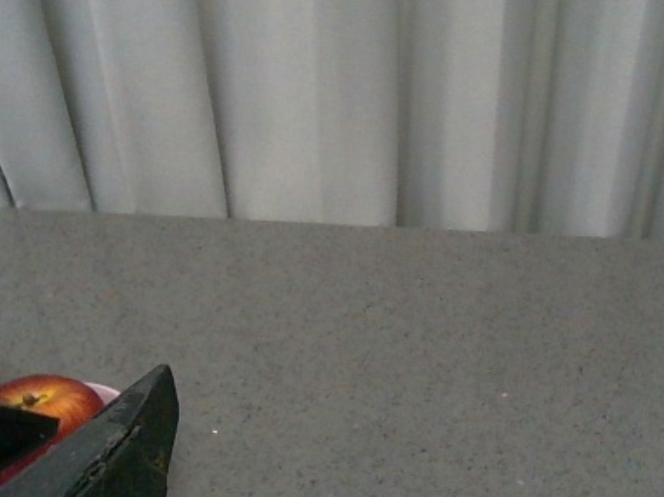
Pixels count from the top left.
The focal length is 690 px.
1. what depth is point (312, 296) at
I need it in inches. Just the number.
23.8
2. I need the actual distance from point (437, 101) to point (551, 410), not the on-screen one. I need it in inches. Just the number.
12.3
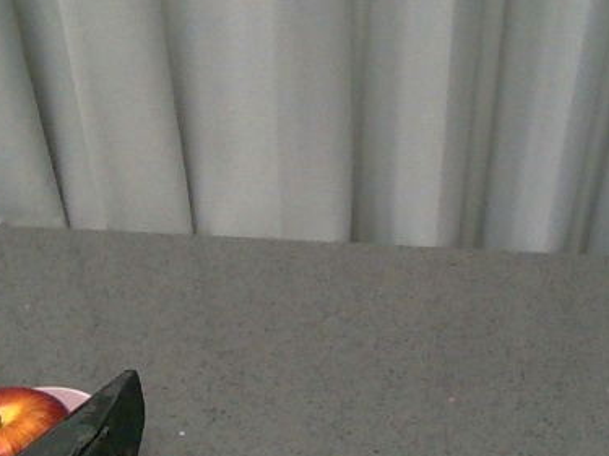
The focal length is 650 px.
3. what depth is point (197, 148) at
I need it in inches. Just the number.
27.2
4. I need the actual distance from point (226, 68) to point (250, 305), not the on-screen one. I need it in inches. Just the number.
9.1
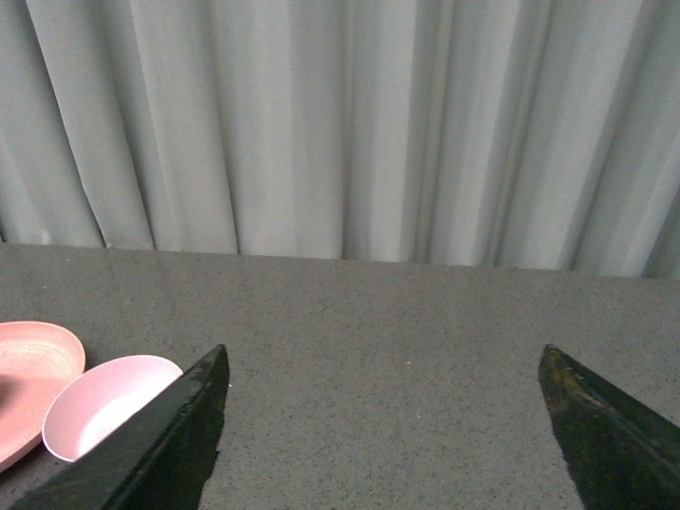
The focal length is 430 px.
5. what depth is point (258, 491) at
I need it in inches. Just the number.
14.4
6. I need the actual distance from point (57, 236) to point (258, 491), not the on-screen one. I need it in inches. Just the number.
23.4
